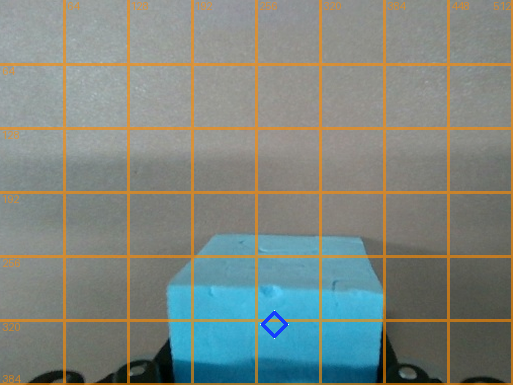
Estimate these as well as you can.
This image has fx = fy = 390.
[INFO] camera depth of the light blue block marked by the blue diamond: 0.112 m.
